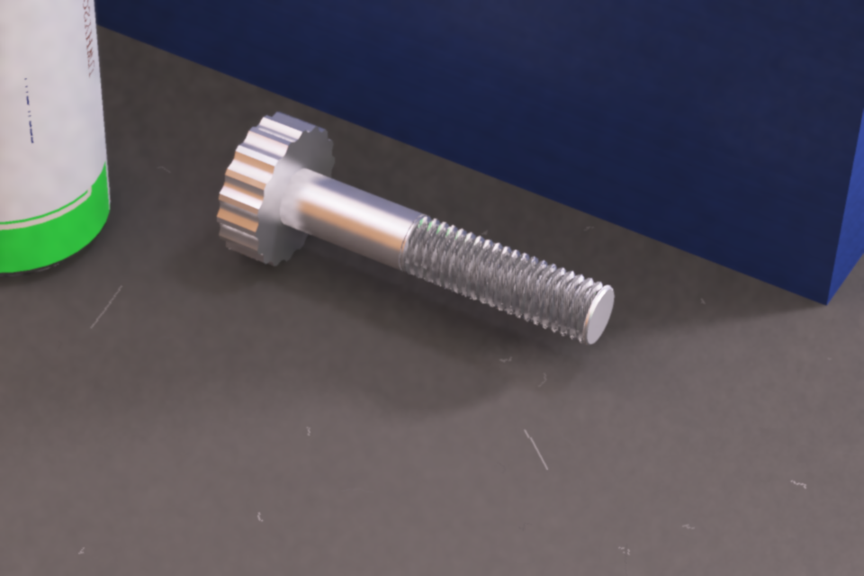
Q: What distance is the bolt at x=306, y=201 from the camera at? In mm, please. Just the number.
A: 594
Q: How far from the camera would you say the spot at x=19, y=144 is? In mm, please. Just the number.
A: 574
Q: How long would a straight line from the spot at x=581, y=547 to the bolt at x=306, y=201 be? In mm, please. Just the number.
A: 119
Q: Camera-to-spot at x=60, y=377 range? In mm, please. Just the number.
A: 578
